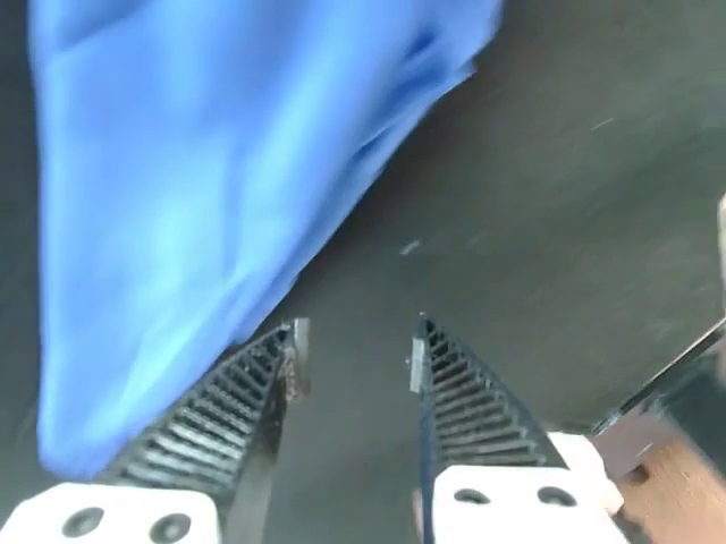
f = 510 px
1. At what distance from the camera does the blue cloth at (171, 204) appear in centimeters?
Approximately 22.3 cm.
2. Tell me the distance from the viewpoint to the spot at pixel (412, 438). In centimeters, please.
That's 26.7 cm.
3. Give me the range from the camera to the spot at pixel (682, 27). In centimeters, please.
Roughly 20.0 cm from the viewpoint.
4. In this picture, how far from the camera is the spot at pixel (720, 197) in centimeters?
Looks like 21.7 cm.
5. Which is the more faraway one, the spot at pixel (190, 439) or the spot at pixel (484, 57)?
That's the spot at pixel (484, 57).
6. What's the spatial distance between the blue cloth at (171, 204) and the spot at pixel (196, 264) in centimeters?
I get 2.8 cm.
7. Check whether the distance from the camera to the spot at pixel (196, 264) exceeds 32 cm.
nope
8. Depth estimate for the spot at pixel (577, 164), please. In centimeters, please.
21.7 cm from the camera.
